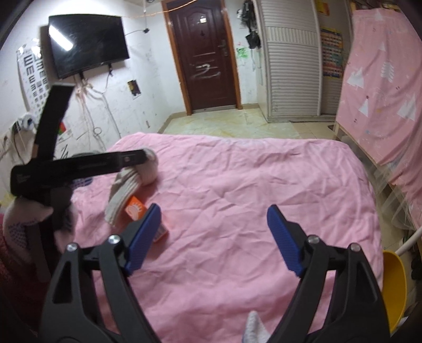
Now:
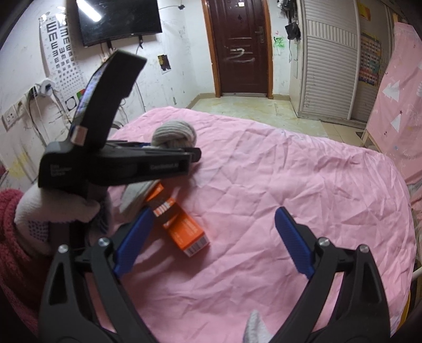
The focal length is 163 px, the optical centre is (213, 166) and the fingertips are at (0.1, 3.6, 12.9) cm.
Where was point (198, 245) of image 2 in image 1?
[159, 233]
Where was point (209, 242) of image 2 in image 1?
[168, 231]
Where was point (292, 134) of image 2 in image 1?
[236, 140]
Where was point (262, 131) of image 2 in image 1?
[210, 143]
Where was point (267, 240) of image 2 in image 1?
[210, 224]
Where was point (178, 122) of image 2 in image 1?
[142, 147]
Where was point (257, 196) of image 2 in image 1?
[203, 194]
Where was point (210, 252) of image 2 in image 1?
[169, 238]
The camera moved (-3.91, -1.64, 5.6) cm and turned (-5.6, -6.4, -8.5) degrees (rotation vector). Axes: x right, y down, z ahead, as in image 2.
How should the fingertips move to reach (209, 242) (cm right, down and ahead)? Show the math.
In image 1: (168, 231)
Lens distortion: small
Without the rotation = (168, 231) rotated by (5.6, 6.4, 8.5) degrees = (181, 206)
Disparity in y = 206 - 242 = -36 px
Pixels from centre = 206 - 166 = 40 px
Depth = (focal length · move down - pixels from centre · move ahead) / disparity = (163 · (-1.64) - 40 · 5.6) / (-36) = (-267.32 - 224) / (-36) = -491.32 / (-36) = 13.6 cm
Right of the camera ≈ -0.4 cm
Down from the camera ≈ 7.0 cm
From the fingertips = (right, down, depth) - fingertips = (-0.4, 7.0, 13.6) - (0.1, 3.6, 12.9) = (-0.5, 3.4, 0.7) cm
Between the fingers? no
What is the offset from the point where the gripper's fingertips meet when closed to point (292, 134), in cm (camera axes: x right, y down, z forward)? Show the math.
In image 1: (236, 140)
Lens distortion: too large to triangulate
Depth by eye ≈ 22.9 cm
Right of the camera ≈ 12.2 cm
Down from the camera ≈ -5.0 cm
From the fingertips = (right, down, depth) - fingertips = (12.2, -5.0, 22.9) - (0.1, 3.6, 12.9) = (12.1, -8.6, 10.0) cm
Between the fingers? no
